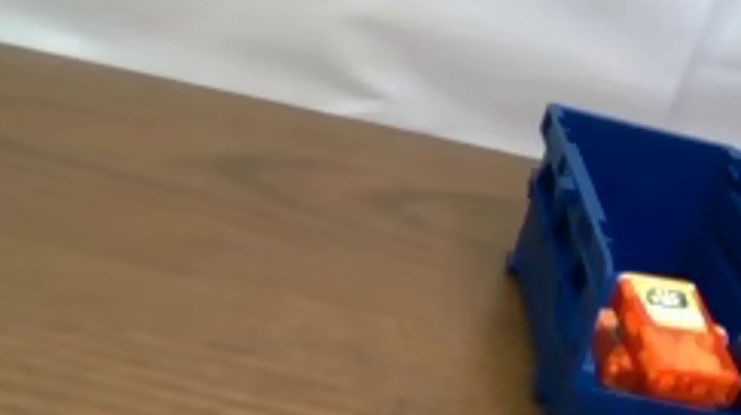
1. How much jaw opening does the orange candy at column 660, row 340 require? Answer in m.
I'd say 0.051 m.
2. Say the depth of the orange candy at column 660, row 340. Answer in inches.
15.4 in from the camera.
